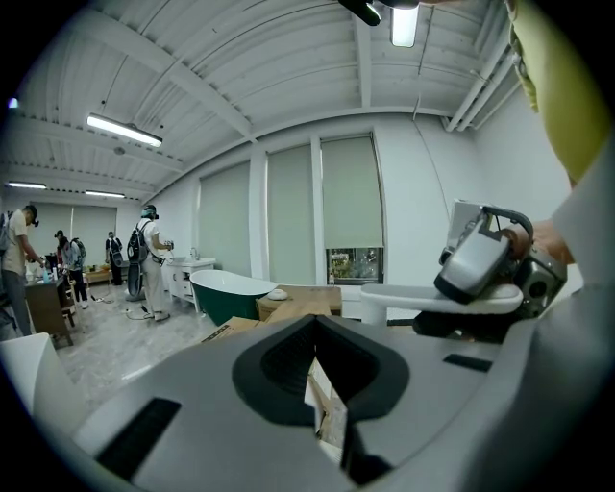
- What's the length of the vector from the green tub near column 231, row 287 to the surface at column 234, row 244? Tell me briefly.
- Around 0.78 meters.
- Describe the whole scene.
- A wide fisheye view shows a bright room with white walls, a white beamed ceiling and tall windows with pale blinds. Several people, some with backpacks, stand at tables and counters on the left, and a bathtub sits near the windows. A gripper's grey body and black jaws fill the foreground, with another handheld device at the right.
- Depth-wise, which is further back, the green tub near column 231, row 287 or the surface at column 234, row 244? Tell me briefly.
- I think the surface at column 234, row 244.
- Between the surface at column 287, row 313 and the surface at column 210, row 229, how far is it? Tell me briefly.
- I get 2.56 meters.
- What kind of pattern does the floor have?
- Grey marble-like veining
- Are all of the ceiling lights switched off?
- No, the ceiling lights are on.
